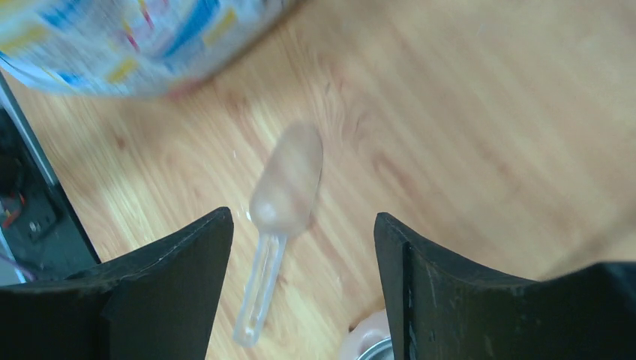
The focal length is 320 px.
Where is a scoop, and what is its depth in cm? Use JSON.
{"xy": [283, 196], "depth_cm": 34.0}
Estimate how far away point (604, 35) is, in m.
0.260
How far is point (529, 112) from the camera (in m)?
0.275
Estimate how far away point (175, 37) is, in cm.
23.1
